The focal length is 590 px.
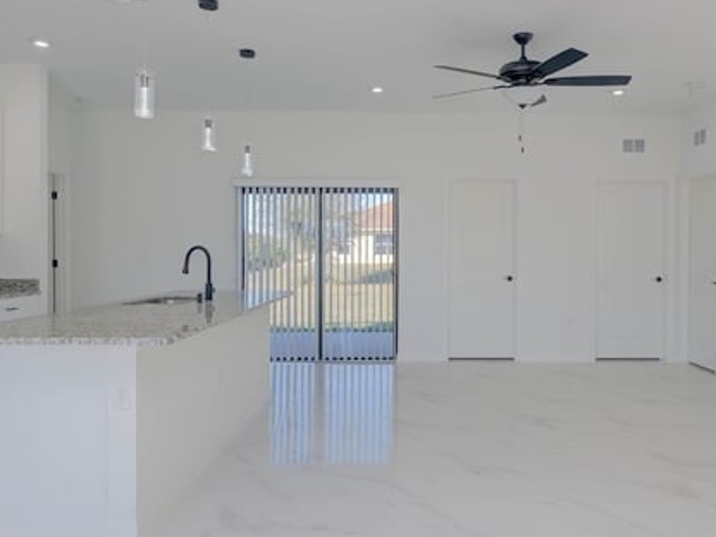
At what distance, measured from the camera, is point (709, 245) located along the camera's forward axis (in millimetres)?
5895

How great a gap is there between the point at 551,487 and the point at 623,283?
403 cm

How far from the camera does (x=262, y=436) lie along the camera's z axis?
13.9ft

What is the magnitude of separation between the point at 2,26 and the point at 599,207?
19.1 feet

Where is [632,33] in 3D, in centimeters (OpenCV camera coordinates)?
(196, -168, 394)

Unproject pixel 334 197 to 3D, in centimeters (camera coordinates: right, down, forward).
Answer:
(-25, -82, 676)

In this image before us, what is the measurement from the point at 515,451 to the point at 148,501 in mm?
2179

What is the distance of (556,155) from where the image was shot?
651 centimetres

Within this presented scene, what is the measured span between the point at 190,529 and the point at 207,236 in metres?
4.39

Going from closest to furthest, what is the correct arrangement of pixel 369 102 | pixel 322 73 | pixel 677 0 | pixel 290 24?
pixel 677 0 < pixel 290 24 < pixel 322 73 < pixel 369 102

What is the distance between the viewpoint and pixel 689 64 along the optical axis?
459 cm

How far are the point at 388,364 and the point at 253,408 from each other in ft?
7.26

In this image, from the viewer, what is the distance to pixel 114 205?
274 inches

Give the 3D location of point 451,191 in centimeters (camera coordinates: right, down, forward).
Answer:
(110, -90, 673)

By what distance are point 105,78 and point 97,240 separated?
2058mm

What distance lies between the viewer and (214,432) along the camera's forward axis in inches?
150

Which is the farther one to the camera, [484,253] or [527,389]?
[484,253]

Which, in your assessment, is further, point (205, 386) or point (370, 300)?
point (370, 300)

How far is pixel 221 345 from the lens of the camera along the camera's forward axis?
3.93 m

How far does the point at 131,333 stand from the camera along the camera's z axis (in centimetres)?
263

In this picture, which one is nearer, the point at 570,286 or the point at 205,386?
the point at 205,386

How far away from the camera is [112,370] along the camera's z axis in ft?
9.07

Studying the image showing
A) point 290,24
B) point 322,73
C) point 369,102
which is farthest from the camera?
point 369,102
